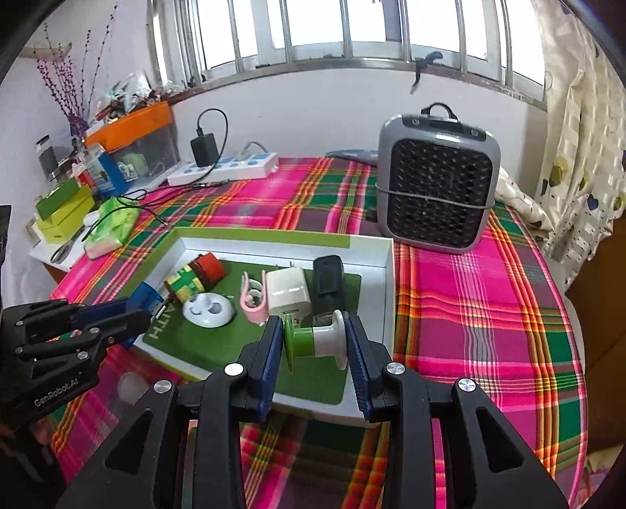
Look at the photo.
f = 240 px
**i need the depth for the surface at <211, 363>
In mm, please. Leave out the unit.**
164

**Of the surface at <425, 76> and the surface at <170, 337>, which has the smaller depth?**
surface at <170, 337>

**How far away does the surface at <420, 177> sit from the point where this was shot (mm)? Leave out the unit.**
184

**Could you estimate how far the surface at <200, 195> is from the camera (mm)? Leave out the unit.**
396

